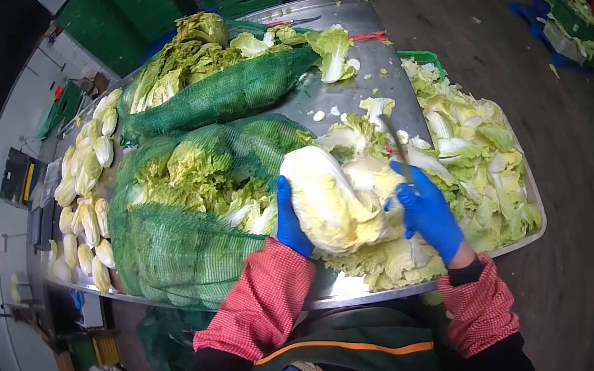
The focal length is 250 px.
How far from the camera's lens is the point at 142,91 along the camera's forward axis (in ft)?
2.16

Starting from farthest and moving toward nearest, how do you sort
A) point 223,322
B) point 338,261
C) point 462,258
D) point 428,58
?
point 428,58
point 338,261
point 223,322
point 462,258

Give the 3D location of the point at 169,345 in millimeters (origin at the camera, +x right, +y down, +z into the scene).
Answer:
(-824, 967, 1140)

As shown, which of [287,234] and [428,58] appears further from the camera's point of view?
[428,58]

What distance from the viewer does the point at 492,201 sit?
1.863ft

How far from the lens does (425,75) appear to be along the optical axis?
3.518ft

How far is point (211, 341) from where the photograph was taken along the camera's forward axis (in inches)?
11.63

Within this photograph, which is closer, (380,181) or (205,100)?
(380,181)

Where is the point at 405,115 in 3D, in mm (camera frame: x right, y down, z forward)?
(285, -191, 595)

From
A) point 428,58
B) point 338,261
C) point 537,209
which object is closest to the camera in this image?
point 338,261

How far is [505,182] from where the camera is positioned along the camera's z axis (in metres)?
0.60

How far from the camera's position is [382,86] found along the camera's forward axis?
25.13 inches

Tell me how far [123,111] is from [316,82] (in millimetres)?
686

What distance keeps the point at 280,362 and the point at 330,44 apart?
804 millimetres

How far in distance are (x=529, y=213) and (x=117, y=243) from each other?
130.2 centimetres

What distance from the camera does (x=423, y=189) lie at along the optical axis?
0.984 ft

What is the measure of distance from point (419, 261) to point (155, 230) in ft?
1.82

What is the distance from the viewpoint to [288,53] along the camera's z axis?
0.67 meters

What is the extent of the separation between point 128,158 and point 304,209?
61.1 cm

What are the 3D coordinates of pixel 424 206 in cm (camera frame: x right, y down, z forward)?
(16.2, 2.6, 28.2)

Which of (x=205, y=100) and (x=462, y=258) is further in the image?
(x=205, y=100)

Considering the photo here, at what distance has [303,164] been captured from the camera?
34.0cm

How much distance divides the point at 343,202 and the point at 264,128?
303 mm
